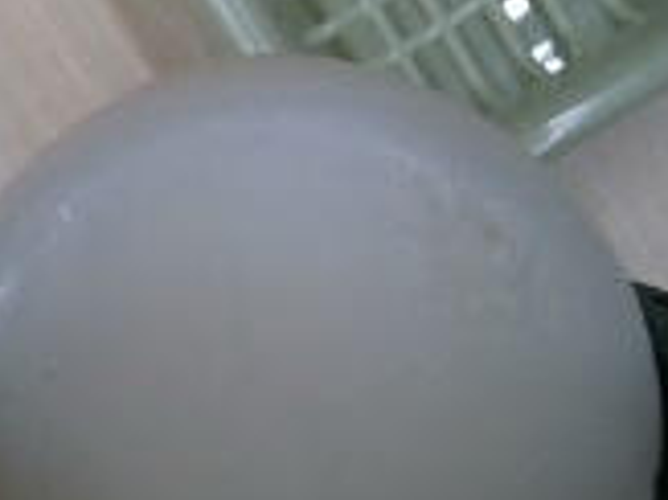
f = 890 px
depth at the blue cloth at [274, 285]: No blue cloth visible
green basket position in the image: [534, 26]
